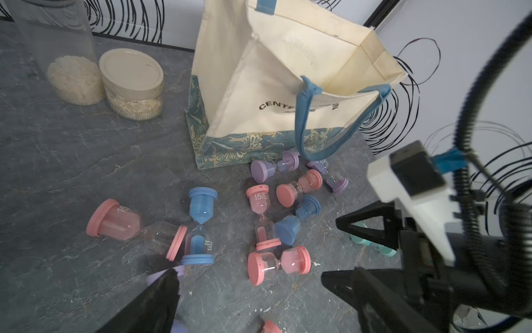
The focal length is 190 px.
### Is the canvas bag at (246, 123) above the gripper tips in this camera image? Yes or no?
Yes.

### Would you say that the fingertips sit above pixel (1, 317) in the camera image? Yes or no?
Yes.

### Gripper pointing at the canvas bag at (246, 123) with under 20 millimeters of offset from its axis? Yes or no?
No.

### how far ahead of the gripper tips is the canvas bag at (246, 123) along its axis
210 millimeters ahead.

